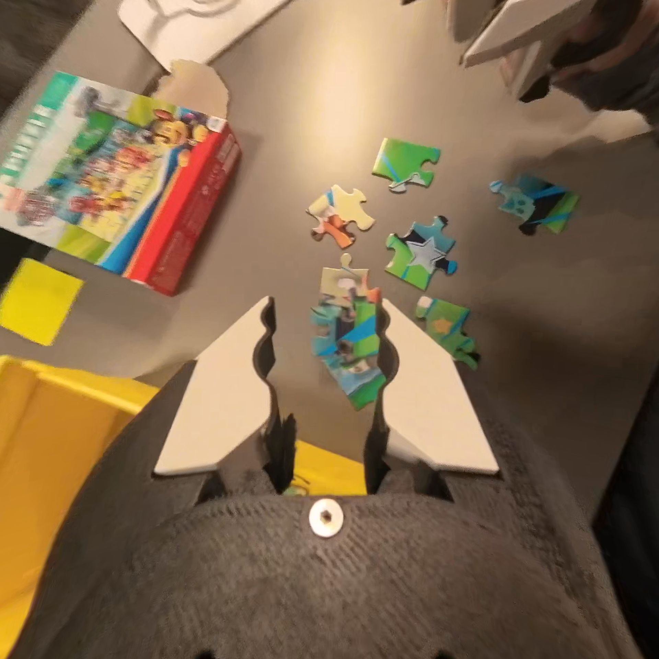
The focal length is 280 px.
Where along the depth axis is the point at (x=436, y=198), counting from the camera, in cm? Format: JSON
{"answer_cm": 27.5}

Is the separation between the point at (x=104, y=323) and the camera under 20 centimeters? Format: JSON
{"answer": false}

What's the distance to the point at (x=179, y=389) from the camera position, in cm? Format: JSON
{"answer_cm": 8.1}

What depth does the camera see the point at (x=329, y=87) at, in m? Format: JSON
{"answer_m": 0.310}

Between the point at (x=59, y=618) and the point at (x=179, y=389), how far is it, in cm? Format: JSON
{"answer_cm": 4.7}

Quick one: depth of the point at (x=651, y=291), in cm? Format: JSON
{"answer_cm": 23.8}

